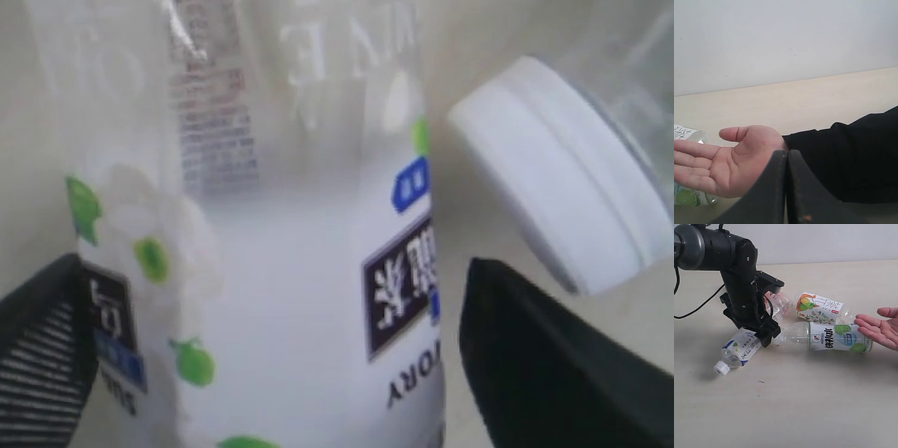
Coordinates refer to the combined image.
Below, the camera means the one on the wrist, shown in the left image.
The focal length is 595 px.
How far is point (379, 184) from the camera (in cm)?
8.6
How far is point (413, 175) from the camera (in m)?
0.093
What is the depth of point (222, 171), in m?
0.077
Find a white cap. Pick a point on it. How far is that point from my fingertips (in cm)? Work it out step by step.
Where the fingertips would meet: at (292, 298), depth: about 12.0 cm
White cap: at (559, 192), depth: about 8.8 cm
Forward = object depth - fingertip depth = 8.8 - 12.0 = -3.2 cm
Right of the fingertips: about 3.8 cm
Down from the fingertips: about -2.4 cm
Total distance = sqrt(forward^2 + right^2 + down^2) = sqrt((-3.2)^2 + 3.8^2 + (-2.4)^2) = 5.5 cm
